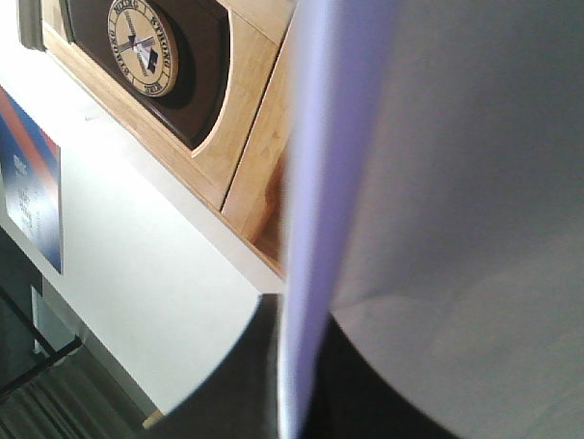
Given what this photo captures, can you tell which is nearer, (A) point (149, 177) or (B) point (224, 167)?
(B) point (224, 167)

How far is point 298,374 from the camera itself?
0.349 feet

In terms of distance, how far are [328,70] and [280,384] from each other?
0.181m

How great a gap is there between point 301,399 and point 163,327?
1181 mm

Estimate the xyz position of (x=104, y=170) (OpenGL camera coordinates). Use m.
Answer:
(-0.405, 0.107, -1.029)

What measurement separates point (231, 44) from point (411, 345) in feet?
1.492

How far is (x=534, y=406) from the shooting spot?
1.213 ft

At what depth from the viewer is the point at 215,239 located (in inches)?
34.77

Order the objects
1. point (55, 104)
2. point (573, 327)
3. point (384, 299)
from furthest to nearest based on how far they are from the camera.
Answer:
1. point (55, 104)
2. point (384, 299)
3. point (573, 327)

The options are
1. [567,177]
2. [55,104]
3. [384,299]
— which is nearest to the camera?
[567,177]

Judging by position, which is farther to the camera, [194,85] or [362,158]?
[194,85]

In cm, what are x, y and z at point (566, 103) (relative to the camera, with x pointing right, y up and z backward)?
(15.6, 6.6, -27.2)

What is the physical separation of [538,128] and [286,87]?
0.385 m

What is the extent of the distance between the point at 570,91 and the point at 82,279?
4.664 ft

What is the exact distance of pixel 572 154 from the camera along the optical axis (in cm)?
28.1

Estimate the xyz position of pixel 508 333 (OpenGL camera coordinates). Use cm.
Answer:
(16.3, -8.6, -36.5)

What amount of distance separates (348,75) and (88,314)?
1.526 meters

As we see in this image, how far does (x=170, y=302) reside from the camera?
44.22 inches

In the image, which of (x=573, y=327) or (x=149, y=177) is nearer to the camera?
(x=573, y=327)

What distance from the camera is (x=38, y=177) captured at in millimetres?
1273

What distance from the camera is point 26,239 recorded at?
1.595 metres

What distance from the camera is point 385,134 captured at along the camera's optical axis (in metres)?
0.334

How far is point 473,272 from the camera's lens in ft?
1.160
